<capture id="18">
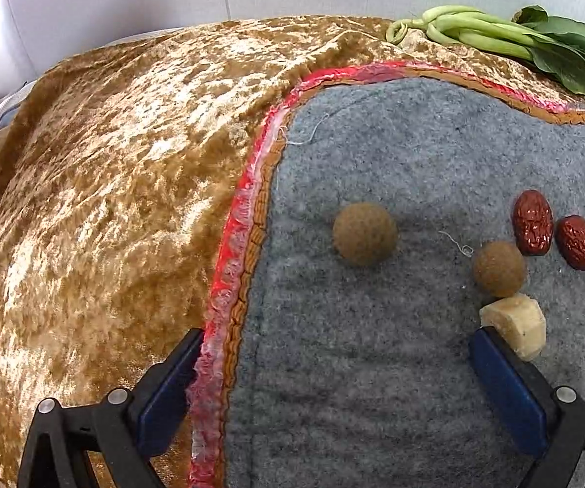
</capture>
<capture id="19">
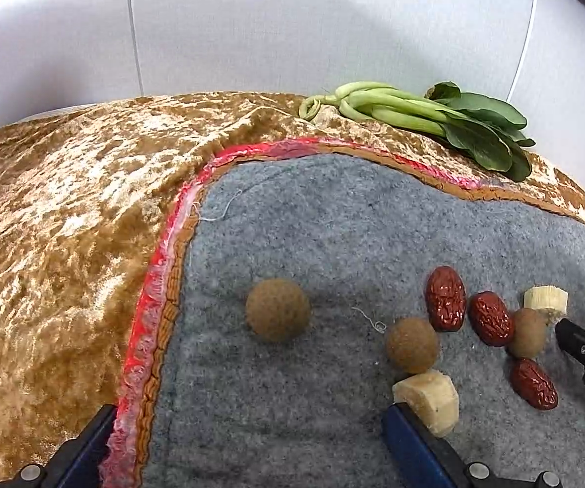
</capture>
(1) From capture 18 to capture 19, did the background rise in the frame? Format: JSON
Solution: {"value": "no"}
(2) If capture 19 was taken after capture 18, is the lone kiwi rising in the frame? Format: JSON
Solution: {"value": "no"}
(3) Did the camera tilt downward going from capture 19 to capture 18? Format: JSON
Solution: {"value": "yes"}
